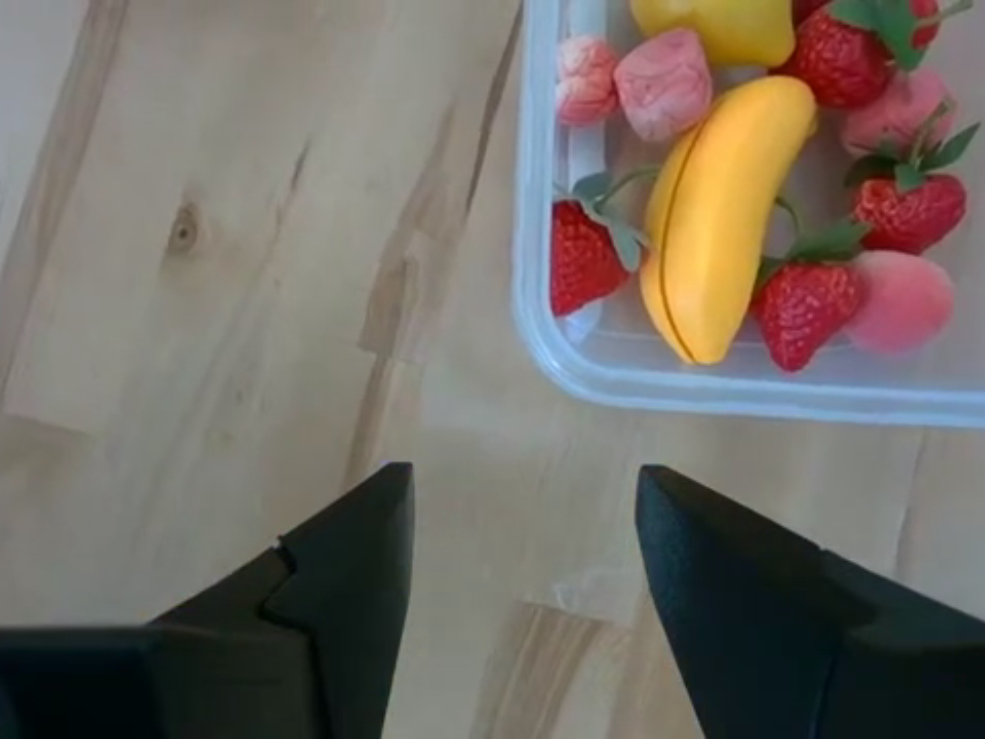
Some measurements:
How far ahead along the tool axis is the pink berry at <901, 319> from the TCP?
10.2 cm

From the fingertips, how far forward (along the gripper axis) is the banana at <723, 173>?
10.6 cm

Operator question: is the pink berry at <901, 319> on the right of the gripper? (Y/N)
Y

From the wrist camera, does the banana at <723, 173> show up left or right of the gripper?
Right

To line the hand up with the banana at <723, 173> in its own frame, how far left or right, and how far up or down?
Right 6.4 cm; up 4.5 cm

